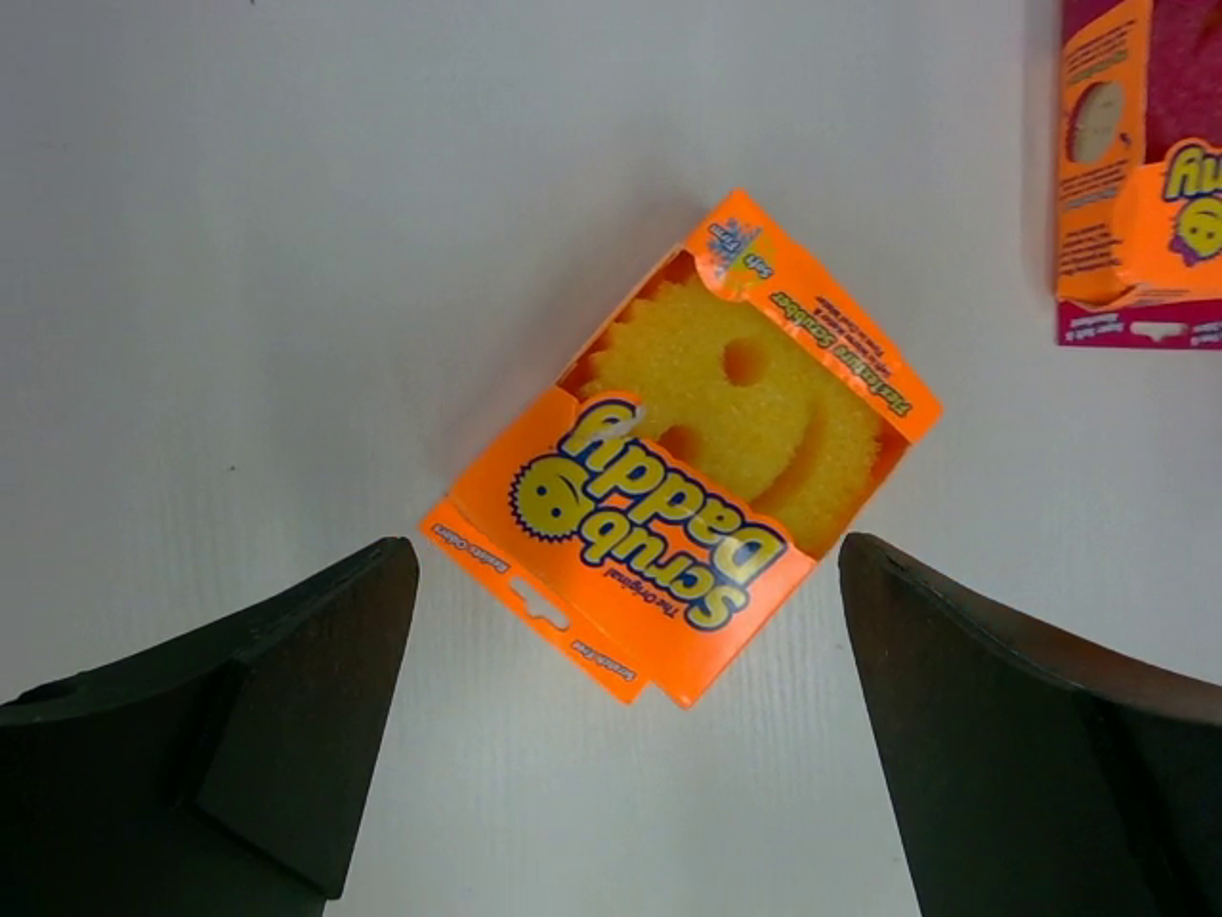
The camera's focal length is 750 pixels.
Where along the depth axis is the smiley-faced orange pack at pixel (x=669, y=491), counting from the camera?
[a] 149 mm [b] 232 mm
[b]
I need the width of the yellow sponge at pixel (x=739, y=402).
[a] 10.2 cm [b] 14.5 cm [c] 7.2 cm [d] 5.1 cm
[d]
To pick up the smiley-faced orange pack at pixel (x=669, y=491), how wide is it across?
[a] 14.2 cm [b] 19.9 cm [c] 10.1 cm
[c]
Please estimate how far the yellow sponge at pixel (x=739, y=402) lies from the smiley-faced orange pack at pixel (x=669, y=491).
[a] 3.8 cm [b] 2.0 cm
[a]
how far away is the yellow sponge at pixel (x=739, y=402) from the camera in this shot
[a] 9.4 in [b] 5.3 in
[a]
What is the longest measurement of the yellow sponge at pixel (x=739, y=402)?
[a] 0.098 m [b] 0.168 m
[a]
